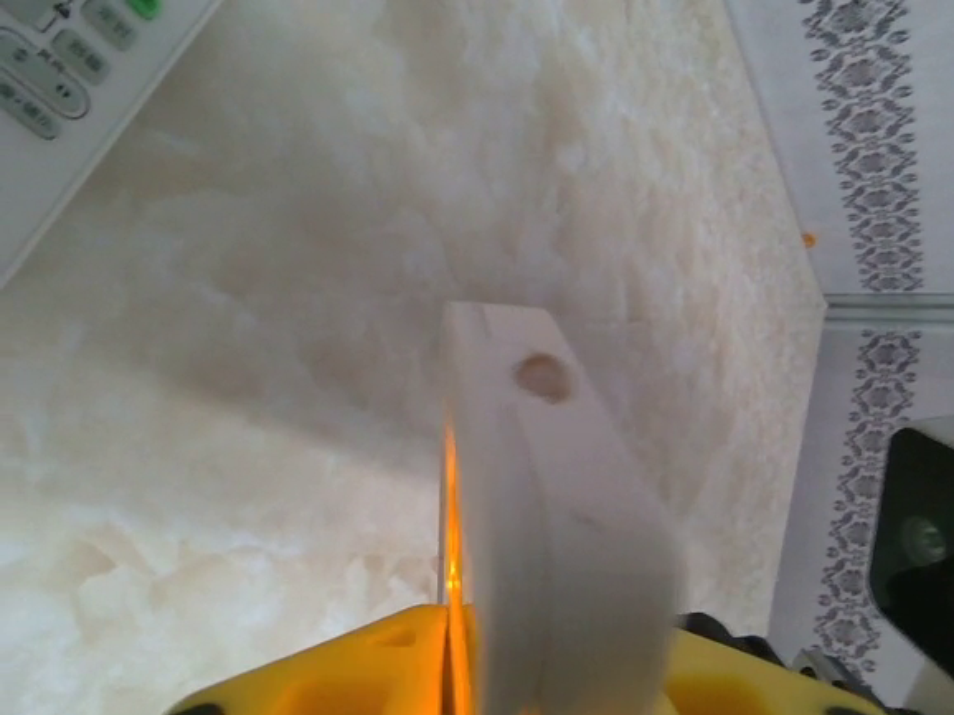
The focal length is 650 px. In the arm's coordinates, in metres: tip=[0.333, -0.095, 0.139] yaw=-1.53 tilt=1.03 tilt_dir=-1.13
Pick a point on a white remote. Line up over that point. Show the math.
White remote: pixel (83, 61)
Where the gripper would land: (110, 504)
Gap right in the picture ~ -0.007 m
Gap up in the picture ~ 0.099 m
Picture right, in the arm's axes = (cos(yaw), sin(yaw)) = (cos(-1.53), sin(-1.53)) = (0.041, -0.999)
Picture up, in the arm's axes = (-sin(yaw), cos(yaw)) = (0.999, 0.041)
Move = gap right * picture right + gap up * picture up = -0.007 * (0.041, -0.999) + 0.099 * (0.999, 0.041) = (0.099, 0.011) m
Goal = tip + move = (0.333, -0.095) + (0.099, 0.011) = (0.432, -0.084) m
Length of the move = sqrt(0.099**2 + 0.011**2) = 0.100 m
Lined up before moving (within 0.02 m)? 0.100 >= 0.02, so no
